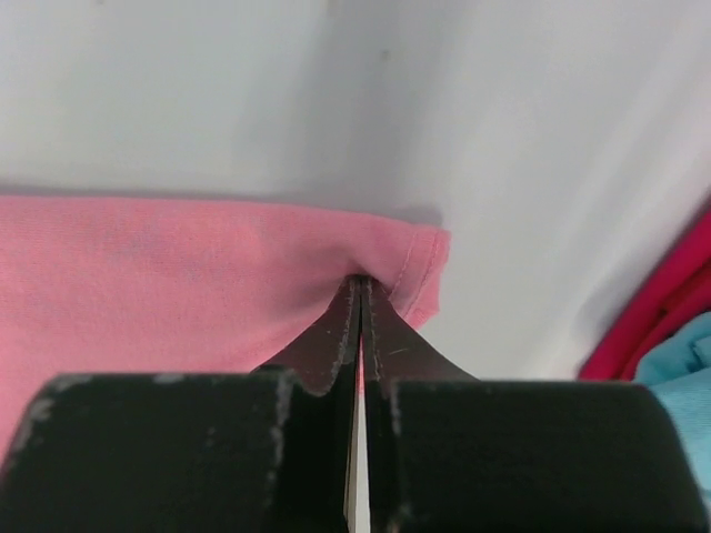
direct distance pixel (684, 263)–pixel (209, 318) (cm)	18.6
pixel (69, 177) to pixel (673, 268) straight line (cm)	21.9
pixel (113, 515) z-depth (cm)	3.5
camera-to-pixel (82, 82) distance (cm)	12.0
measured depth of pixel (69, 177) (cm)	12.7
pixel (684, 263) farther than pixel (309, 141) by (cm)	3.5
range to pixel (673, 268) (cm)	17.4
camera range to pixel (209, 318) (cm)	15.9
